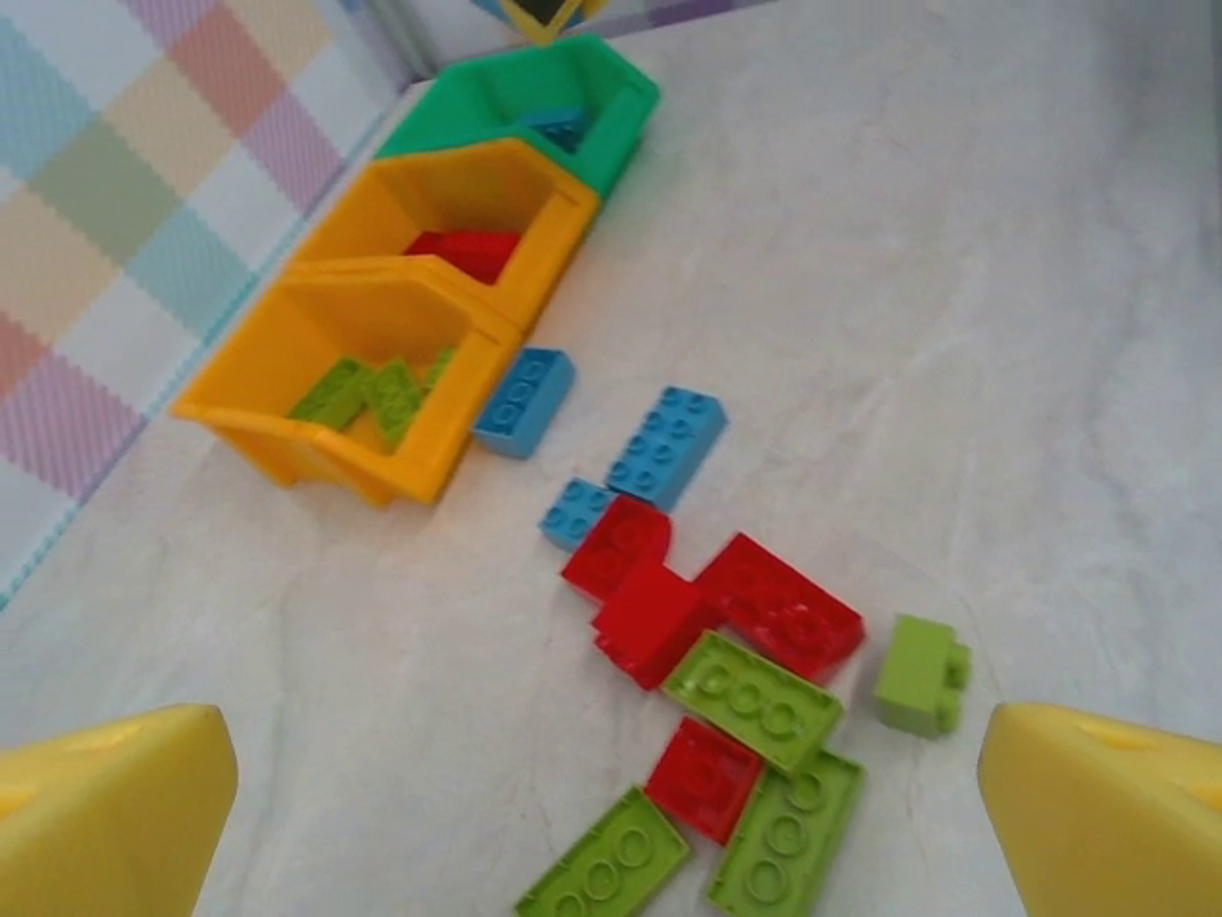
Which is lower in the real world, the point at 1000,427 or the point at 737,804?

It's the point at 1000,427.

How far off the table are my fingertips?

The drop is 205 mm.

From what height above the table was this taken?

It's 294 mm up.

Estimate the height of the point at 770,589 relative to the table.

It's 21 mm up.

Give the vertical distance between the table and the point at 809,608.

Its height is 19 mm.

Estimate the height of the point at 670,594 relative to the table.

It's 31 mm up.

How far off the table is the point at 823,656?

It's 19 mm up.

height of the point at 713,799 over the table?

Its height is 20 mm.

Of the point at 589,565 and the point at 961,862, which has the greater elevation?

The point at 589,565 is higher.

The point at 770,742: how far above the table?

It's 18 mm up.

